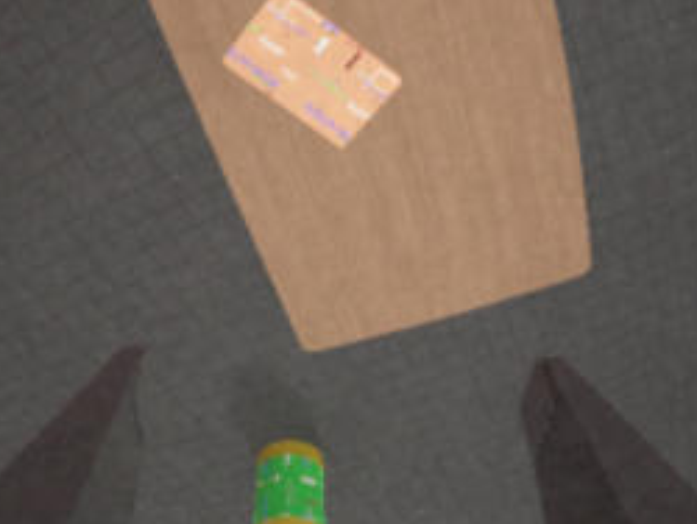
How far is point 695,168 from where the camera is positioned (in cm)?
38.5

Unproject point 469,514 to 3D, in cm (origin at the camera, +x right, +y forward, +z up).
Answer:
(12.4, 59.0, -25.3)

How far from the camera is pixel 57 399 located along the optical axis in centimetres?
47.1

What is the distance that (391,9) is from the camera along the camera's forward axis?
1.037 ft

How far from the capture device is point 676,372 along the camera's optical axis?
1.634ft

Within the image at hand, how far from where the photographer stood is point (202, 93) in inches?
13.20

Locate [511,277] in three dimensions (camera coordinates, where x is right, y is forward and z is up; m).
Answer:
(0.112, 0.422, -0.012)

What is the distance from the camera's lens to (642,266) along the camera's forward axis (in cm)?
42.8

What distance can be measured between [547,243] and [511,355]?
10.0 cm

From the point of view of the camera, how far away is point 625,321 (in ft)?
1.500

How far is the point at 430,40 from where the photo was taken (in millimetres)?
327

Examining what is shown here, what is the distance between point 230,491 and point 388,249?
0.963 feet
